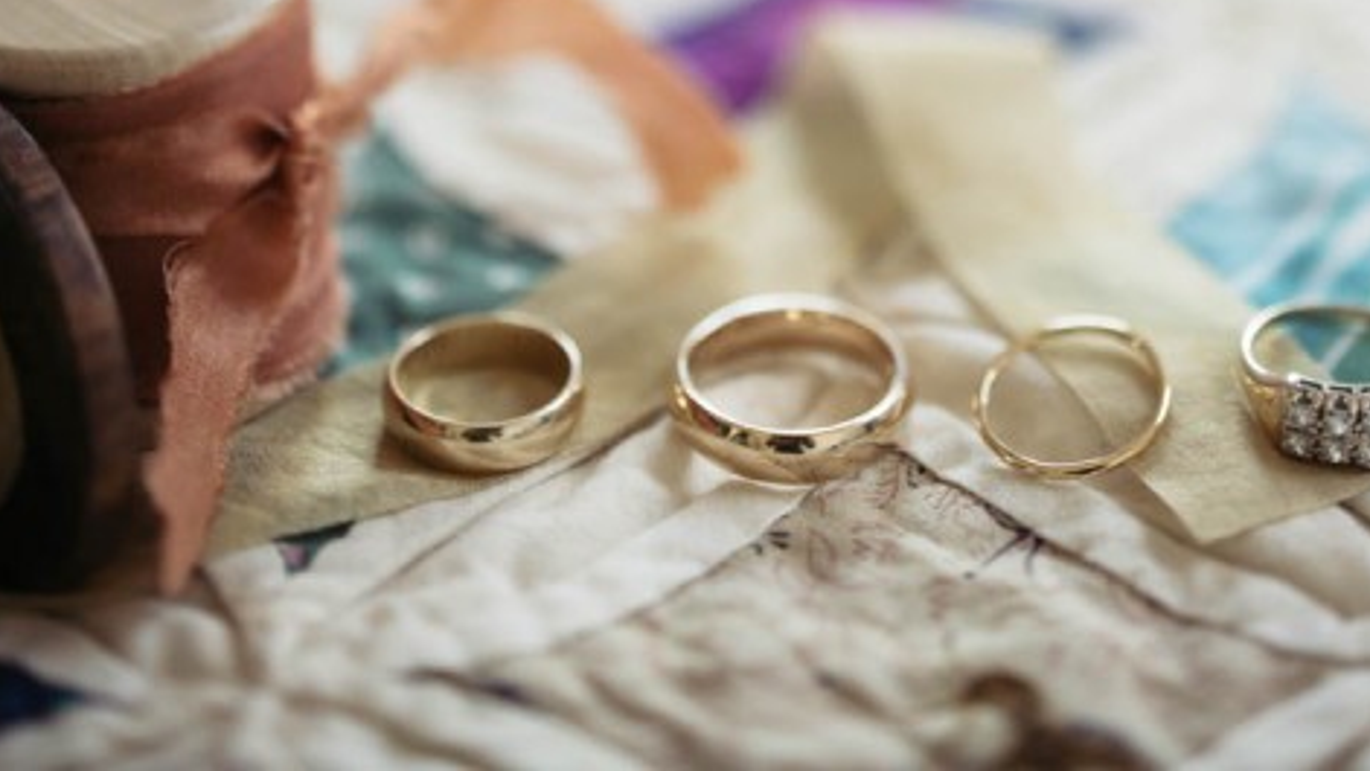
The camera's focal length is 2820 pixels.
* **the thin gold ring near (786, 336)_width:** 23 mm
* **the thin gold ring near (786, 336) / the diamond ring near (1348, 402) distance:** 58 mm
